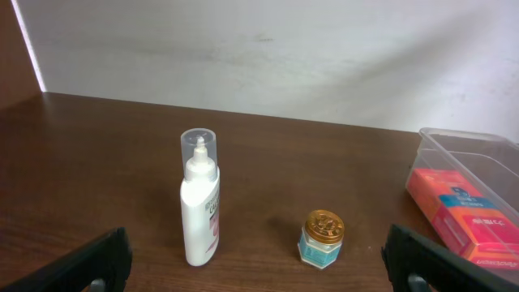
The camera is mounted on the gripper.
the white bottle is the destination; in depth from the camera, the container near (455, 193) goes closer
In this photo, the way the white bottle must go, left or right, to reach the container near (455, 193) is right.
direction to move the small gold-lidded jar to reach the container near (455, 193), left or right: right
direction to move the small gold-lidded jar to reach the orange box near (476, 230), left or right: right
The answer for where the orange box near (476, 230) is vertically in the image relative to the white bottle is down.
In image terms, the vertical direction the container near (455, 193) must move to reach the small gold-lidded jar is down.
